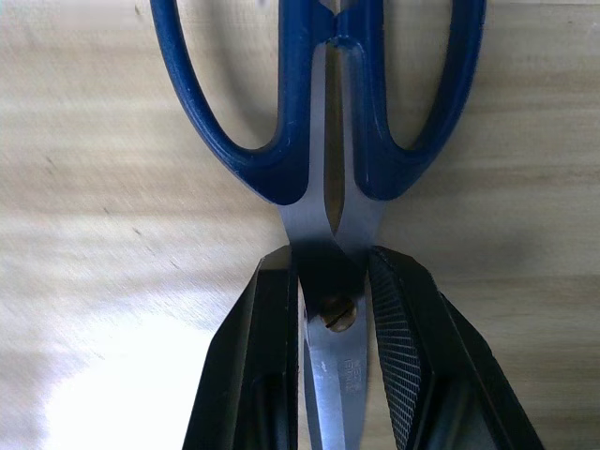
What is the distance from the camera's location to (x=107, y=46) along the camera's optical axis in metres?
0.098

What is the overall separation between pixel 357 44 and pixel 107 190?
0.079 metres

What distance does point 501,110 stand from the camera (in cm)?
10.2

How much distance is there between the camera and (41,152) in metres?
0.103

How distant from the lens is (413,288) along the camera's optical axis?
0.074m

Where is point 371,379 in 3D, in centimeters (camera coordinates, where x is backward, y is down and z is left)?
(-10.9, 4.5, -2.1)

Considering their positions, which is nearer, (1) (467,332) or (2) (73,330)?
(1) (467,332)

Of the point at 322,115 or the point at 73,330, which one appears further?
the point at 73,330

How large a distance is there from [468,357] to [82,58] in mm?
116

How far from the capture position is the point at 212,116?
8.3 cm

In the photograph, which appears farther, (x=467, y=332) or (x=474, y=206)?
(x=474, y=206)

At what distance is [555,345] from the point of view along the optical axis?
4.61 inches

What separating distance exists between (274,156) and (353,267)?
3.5 centimetres

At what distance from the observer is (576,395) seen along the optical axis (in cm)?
11.8

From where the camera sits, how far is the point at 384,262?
0.084 meters

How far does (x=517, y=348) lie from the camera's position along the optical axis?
11.6 cm

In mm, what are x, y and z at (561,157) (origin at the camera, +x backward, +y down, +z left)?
(-107, -20, -76)

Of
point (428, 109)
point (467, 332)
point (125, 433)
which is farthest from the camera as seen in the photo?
point (125, 433)

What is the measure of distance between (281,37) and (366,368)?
0.295 ft

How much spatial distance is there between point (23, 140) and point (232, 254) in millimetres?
66

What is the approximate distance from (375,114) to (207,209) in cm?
5.4

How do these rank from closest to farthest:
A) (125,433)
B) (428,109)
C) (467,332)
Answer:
(467,332), (428,109), (125,433)

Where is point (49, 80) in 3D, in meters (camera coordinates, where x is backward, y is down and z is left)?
(-0.099, -0.040, 0.068)
